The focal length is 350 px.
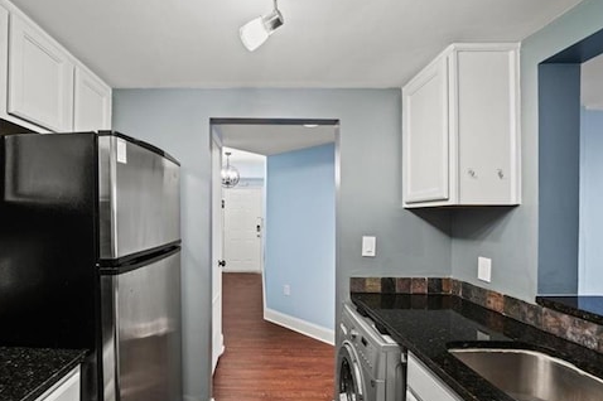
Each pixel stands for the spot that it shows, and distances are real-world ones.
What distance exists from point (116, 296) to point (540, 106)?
1978mm

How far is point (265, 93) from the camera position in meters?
2.35

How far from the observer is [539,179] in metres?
1.73

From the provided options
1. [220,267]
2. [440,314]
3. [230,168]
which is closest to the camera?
[440,314]

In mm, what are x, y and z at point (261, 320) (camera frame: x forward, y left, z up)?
(4680, 558, -1654)

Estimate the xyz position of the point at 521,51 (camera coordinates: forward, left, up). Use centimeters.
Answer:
(188, -104, 71)

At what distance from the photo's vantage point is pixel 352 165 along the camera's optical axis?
240 centimetres

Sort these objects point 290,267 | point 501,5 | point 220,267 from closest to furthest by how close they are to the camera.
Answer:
point 501,5 < point 220,267 < point 290,267

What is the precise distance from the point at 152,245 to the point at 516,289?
1.77 m

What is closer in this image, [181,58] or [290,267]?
[181,58]

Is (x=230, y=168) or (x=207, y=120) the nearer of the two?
(x=207, y=120)

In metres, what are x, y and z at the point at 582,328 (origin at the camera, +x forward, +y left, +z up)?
(1.48, -1.08, -0.51)

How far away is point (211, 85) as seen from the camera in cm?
227

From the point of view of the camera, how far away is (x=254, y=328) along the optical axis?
4343mm

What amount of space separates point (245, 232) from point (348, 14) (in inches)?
294

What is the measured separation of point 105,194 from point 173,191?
77 centimetres

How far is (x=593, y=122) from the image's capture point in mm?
2951

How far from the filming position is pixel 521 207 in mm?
1819

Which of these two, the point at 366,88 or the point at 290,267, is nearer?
the point at 366,88

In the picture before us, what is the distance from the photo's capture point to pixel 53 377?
0.92 meters

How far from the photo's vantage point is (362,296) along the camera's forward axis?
87.4 inches

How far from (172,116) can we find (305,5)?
122cm

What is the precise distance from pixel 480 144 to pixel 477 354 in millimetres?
984
